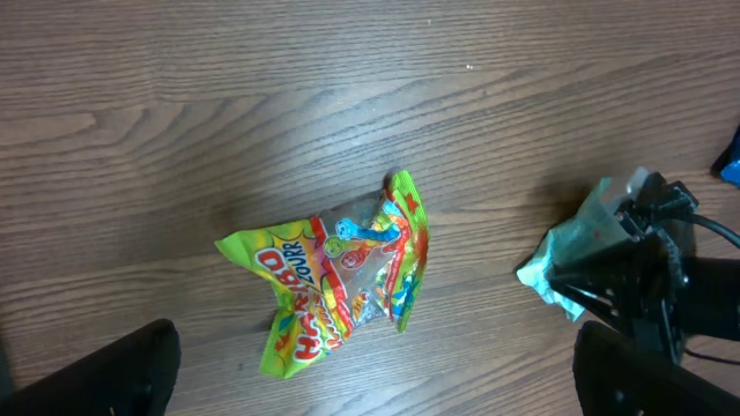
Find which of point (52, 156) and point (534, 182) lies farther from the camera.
Point (534, 182)
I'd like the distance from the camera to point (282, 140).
Roughly 31.5 centimeters
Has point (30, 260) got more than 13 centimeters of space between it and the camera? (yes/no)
Yes
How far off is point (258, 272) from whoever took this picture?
Roughly 29.2 centimeters
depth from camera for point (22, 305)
Roughly 29.3 centimeters
